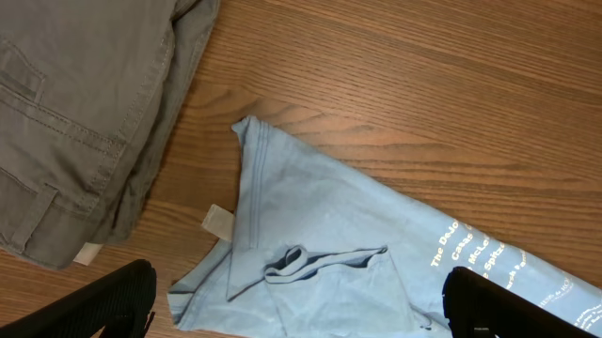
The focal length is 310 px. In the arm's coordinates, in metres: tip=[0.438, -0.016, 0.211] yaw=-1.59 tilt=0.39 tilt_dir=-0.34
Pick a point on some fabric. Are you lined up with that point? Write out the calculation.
Fabric: pixel (99, 56)
Going straight down, the gripper lands at: (273, 185)
Error right in the picture ≈ -0.118 m
Error up in the picture ≈ 0.097 m
Picture right, in the arm's axes = (cos(yaw), sin(yaw)) = (cos(-1.59), sin(-1.59)) = (-0.019, -1.000)
Picture up, in the arm's axes = (-sin(yaw), cos(yaw)) = (1.000, -0.019)
Move = error right × picture right + error up × picture up = -0.118 × (-0.019, -1.000) + 0.097 × (1.000, -0.019) = (0.099, 0.116) m
New position = tip + move = (0.438, -0.016) + (0.099, 0.116) = (0.537, 0.100) m
Distance to move = √(0.099² + 0.116²) = 0.153 m
Lined up (within 0.02 m)? 0.153 ≥ 0.02, so no
